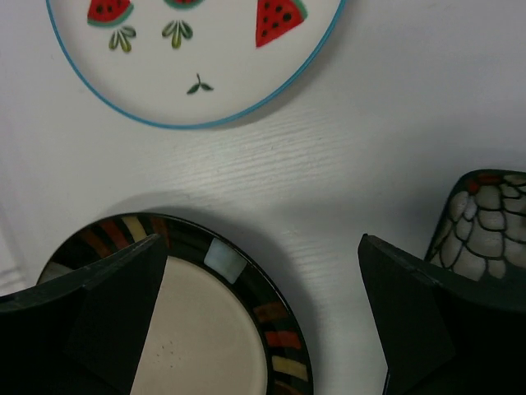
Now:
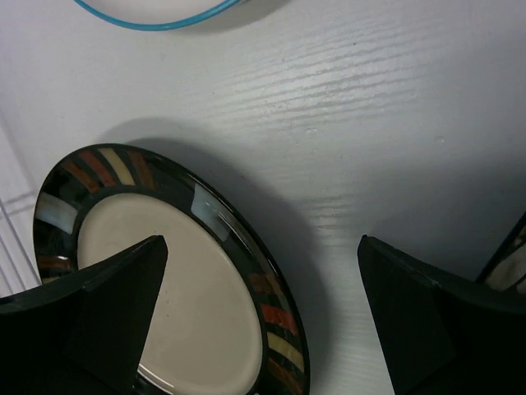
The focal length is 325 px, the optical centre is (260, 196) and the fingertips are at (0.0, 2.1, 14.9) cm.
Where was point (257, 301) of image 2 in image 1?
[262, 330]
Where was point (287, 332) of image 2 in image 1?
[290, 350]
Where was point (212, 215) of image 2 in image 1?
[224, 262]
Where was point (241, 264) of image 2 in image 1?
[247, 300]
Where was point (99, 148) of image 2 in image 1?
[122, 217]
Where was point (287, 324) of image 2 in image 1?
[290, 343]
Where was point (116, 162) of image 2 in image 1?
[136, 228]
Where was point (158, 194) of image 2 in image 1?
[172, 252]
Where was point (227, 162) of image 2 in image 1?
[230, 221]
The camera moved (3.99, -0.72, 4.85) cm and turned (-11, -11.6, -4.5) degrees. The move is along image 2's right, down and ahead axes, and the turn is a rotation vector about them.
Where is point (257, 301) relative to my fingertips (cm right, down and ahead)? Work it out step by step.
In image 1: (262, 330)
Lens distortion: small
With the camera's turn undone = (262, 330) rotated by (11, 11.6, 4.5) degrees = (319, 265)
Disparity in x = 319 − 257 = 62 px
Pixels from centre = 319 − 260 = 59 px
Depth = (focal length × move right − pixels from centre × move ahead) / disparity = (325 × 3.99 − 59 × 4.85) / 62 = (1296.75 − 286.15) / 62 = 1010.6 / 62 = 16.3 cm
Right of the camera = (x − centre x) × depth / focal length = (257 − 260) × 16.3 / 325 = -0.2 cm
Down from the camera = (y − centre y) × depth / focal length = (301 − 196) × 16.3 / 325 = 5.3 cm
From the fingertips = (right, down, depth) − fingertips = (-0.2, 5.3, 16.3) − (0.0, 2.1, 14.9) = (-0.2, 3.2, 1.4) cm
Would closing now pinch that exact spot? no
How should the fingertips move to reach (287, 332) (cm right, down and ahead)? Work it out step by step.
In image 1: (290, 350)
Lens distortion: small
With the camera's turn undone = (290, 350) rotated by (11, 11.6, 4.5) degrees = (345, 287)
Disparity in x = 345 − 287 = 58 px
Pixels from centre = 345 − 260 = 85 px
Depth = (focal length × move right − pixels from centre × move ahead) / disparity = (325 × 3.99 − 85 × 4.85) / 58 = (1296.75 − 412.25) / 58 = 884.5 / 58 = 15.2 cm
Right of the camera = (x − centre x) × depth / focal length = (287 − 260) × 15.2 / 325 = 1.3 cm
Down from the camera = (y − centre y) × depth / focal length = (332 − 196) × 15.2 / 325 = 6.4 cm
From the fingertips = (right, down, depth) − fingertips = (1.3, 6.4, 15.2) − (0.0, 2.1, 14.9) = (1.3, 4.3, 0.3) cm
Would closing now pinch that exact spot? no
